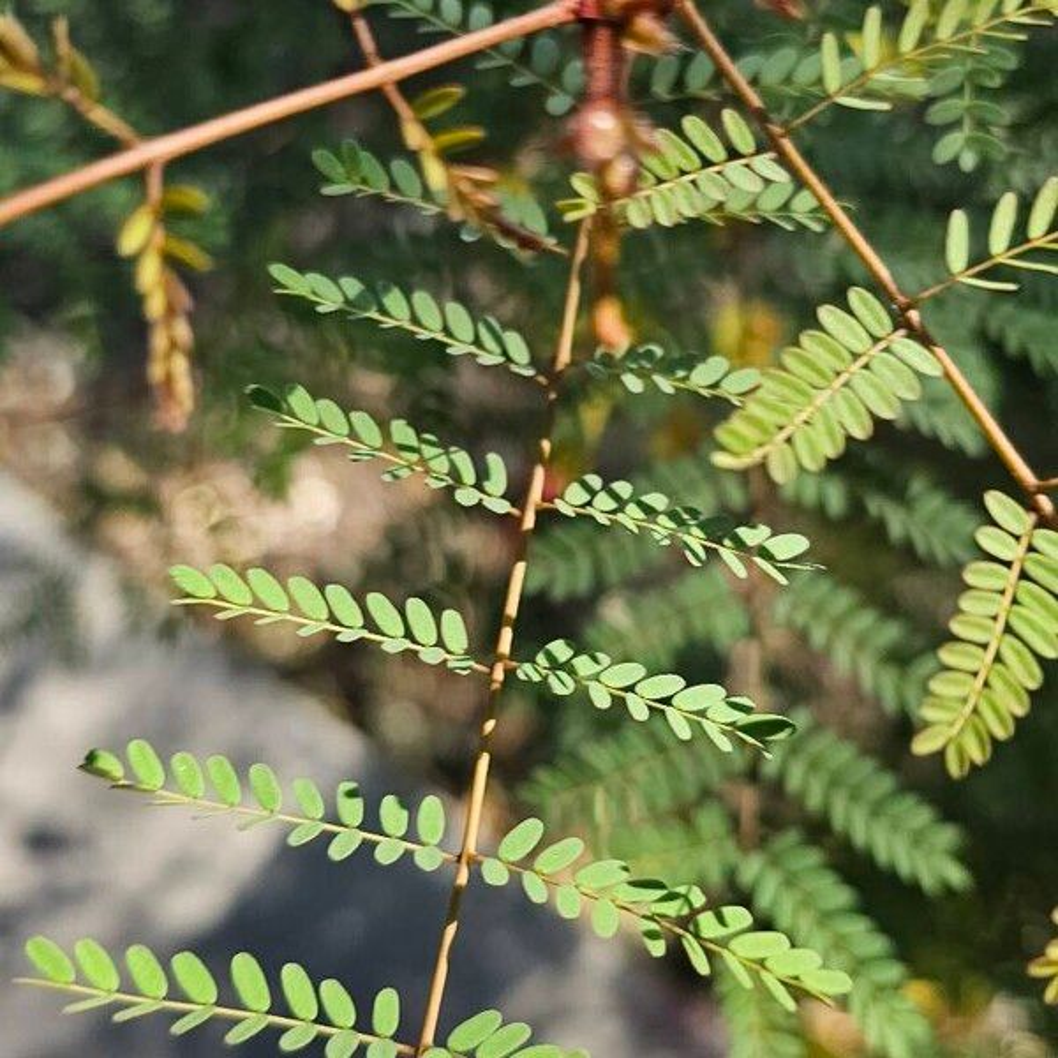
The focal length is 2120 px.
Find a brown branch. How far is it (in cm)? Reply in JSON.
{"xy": [505, 651], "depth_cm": 17.8}
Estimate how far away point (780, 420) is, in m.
0.172
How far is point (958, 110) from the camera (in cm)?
20.8
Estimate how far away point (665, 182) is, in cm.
18.5
